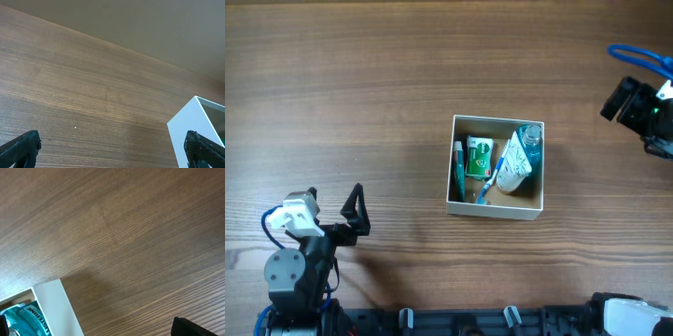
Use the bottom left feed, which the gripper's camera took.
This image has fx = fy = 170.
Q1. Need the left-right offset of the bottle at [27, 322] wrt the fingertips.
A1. left 95 mm

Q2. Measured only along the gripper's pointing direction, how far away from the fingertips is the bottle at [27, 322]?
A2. 110 mm

